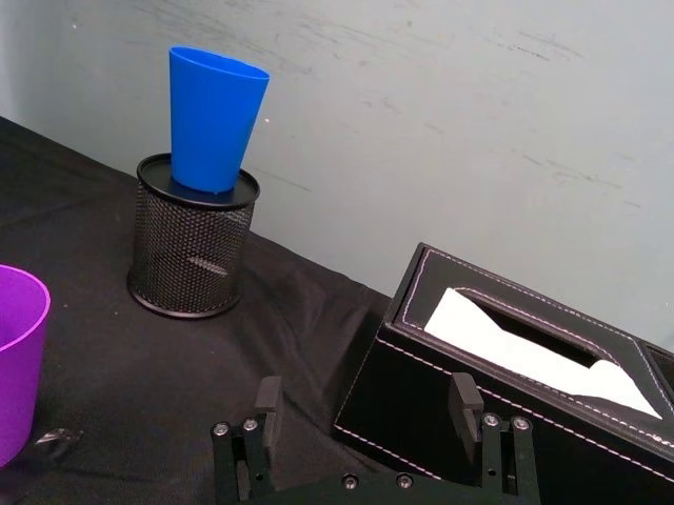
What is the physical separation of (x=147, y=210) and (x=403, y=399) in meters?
0.201

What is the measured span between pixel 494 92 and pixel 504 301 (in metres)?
0.422

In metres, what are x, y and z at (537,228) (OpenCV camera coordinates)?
(0.316, -0.038, 0.648)

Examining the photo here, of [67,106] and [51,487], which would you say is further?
[67,106]

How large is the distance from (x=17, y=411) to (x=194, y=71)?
19.2 centimetres

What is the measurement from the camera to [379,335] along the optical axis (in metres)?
0.221

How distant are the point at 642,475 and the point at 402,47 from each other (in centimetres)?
57.7

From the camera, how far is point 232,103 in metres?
0.250

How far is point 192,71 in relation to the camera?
0.780 feet

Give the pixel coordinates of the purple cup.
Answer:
[16, 358]

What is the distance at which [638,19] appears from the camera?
51.3 cm

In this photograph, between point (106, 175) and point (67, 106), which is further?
point (67, 106)

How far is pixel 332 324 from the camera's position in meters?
0.359

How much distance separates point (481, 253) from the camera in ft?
2.263

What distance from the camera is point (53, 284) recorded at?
0.298m

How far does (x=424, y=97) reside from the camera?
0.622 metres

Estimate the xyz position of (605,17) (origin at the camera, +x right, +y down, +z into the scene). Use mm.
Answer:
(341, -300, 522)

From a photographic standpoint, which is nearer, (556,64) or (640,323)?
(556,64)

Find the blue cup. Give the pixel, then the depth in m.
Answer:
(214, 117), 0.252 m
